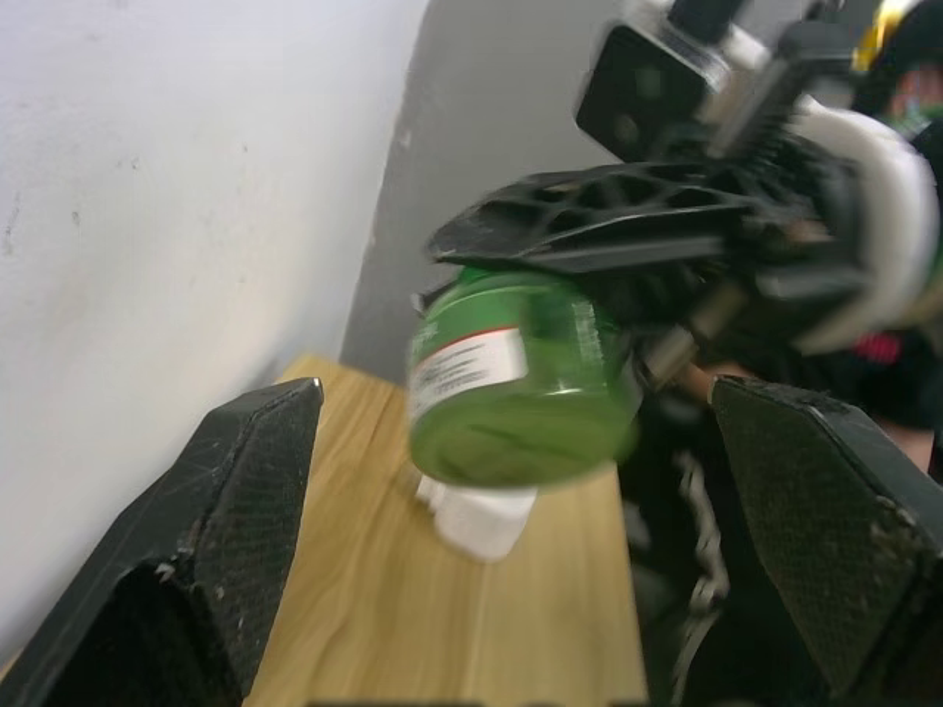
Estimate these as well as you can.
Quick check: the bottle at x=522, y=401 wider than 0.1 metres? Return a boolean.
Answer: false
the depth at the bottle at x=522, y=401?
Answer: about 0.112 metres
